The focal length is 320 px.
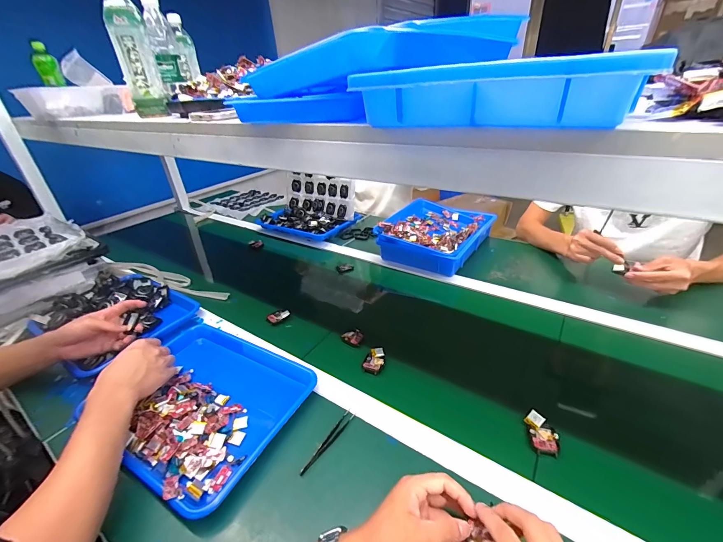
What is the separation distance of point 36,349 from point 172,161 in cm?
88.6

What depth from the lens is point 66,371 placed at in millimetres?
592

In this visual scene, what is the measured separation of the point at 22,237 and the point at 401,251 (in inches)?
36.05

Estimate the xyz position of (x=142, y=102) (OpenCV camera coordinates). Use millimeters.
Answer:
(-408, -314, 602)

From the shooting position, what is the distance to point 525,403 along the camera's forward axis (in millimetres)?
1046

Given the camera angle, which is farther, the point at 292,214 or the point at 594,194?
the point at 292,214

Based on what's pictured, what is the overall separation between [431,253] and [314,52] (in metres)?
0.575

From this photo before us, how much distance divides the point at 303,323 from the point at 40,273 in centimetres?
61.5

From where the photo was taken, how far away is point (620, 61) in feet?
0.633

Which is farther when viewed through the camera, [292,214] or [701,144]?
[292,214]

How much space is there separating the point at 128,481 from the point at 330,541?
29.7cm

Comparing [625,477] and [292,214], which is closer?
[625,477]

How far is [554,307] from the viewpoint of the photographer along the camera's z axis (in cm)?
76.4

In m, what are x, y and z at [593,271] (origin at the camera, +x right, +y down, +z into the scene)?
(0.640, 0.000, 0.891)

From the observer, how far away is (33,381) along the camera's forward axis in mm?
587

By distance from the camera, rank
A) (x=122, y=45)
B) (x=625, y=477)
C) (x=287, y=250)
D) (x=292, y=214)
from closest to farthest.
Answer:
(x=122, y=45), (x=625, y=477), (x=292, y=214), (x=287, y=250)

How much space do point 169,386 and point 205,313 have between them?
0.209m

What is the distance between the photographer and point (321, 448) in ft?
1.508

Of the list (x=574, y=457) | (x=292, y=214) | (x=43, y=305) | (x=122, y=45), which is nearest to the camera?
(x=122, y=45)

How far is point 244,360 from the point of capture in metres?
0.605

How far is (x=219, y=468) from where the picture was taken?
0.447 m

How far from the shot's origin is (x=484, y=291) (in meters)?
0.809

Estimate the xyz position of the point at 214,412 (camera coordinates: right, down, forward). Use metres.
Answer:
(-0.233, 0.224, 0.513)
